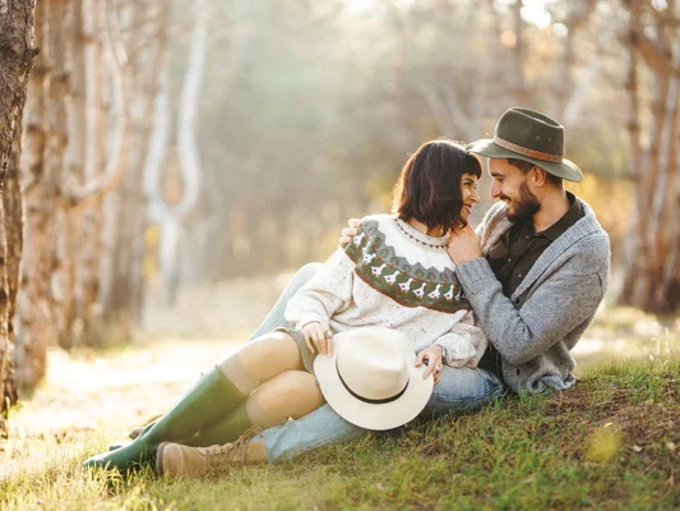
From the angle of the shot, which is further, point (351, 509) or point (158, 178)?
point (158, 178)

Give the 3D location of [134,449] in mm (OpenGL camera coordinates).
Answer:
(-974, -917, -3889)

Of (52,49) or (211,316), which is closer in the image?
(52,49)

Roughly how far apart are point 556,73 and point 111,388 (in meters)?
12.3

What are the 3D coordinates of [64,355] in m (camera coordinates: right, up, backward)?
(-3.22, -1.17, -9.59)

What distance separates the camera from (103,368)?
387 inches

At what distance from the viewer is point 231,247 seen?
33.1 m

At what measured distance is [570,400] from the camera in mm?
4154

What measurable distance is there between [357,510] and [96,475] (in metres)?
1.31

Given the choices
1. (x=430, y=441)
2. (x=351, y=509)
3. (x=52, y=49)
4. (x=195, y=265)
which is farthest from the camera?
(x=195, y=265)

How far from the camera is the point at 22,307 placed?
725 centimetres

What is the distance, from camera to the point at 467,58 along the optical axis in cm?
2298

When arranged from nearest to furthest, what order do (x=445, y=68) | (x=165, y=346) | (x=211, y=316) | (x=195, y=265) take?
(x=165, y=346) → (x=211, y=316) → (x=445, y=68) → (x=195, y=265)

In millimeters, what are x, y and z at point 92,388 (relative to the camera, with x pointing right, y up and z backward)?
(-2364, -1273, -7830)

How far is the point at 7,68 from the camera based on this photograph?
3.78 metres

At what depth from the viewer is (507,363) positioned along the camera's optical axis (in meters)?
4.33

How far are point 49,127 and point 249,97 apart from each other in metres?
22.3

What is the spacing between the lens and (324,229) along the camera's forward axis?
37.3 meters

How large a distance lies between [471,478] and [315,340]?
979 mm

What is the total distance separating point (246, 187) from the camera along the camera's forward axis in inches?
1271

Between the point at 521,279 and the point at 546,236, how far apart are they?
262 mm

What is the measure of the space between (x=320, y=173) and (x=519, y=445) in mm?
29050

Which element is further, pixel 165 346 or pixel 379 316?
pixel 165 346
